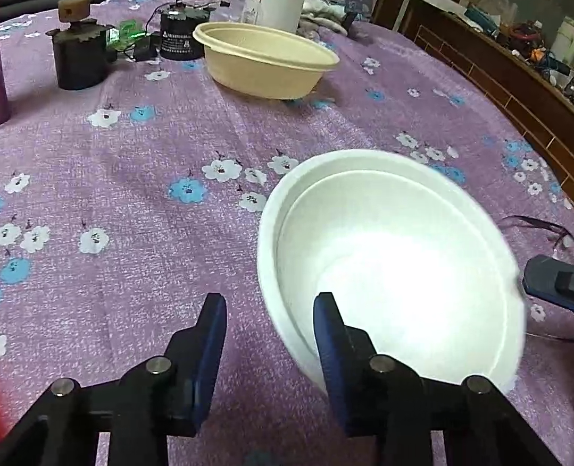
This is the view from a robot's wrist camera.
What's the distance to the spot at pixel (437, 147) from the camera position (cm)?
33.3 centimeters or so.
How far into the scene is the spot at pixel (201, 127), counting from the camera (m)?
Around 0.250 meters.
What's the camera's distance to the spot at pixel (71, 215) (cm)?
17.2 centimeters.
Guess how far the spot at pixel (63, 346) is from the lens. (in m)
It's 0.127 meters away.
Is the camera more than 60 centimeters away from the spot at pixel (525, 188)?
No
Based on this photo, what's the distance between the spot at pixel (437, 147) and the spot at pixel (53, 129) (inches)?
Around 15.1 inches.
